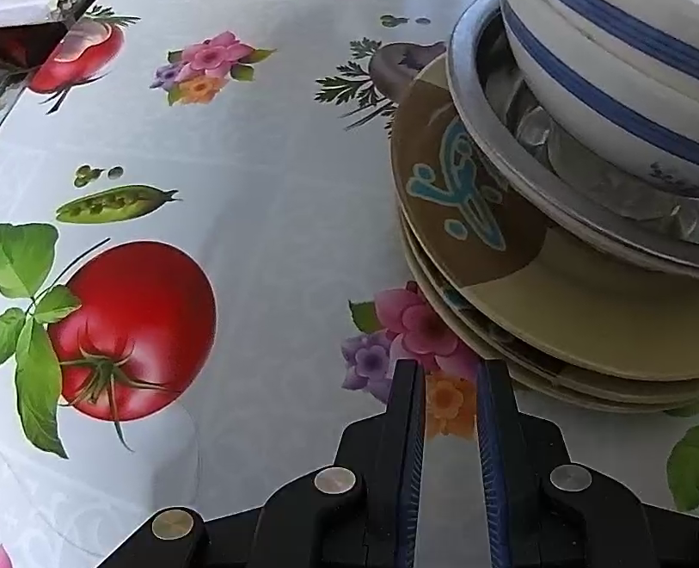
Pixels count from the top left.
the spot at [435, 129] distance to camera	16.0 centimetres
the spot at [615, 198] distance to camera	11.6 centimetres
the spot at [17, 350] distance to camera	17.0 centimetres
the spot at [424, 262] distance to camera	14.5 centimetres
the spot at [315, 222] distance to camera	18.7 centimetres
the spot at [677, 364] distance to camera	11.6 centimetres
